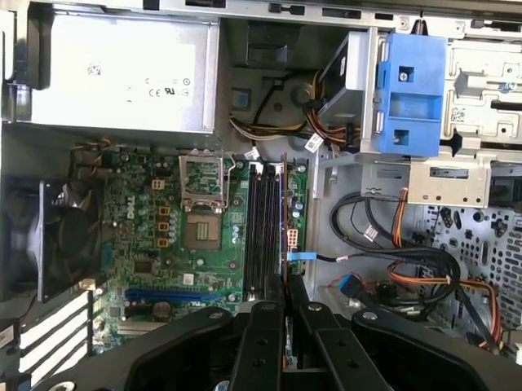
The camera's distance to the blue drive bracket comes out to 9in.
Side to side, the width of the blue drive bracket is about 2in.
Along its longest axis, the blue drive bracket measures 3in.
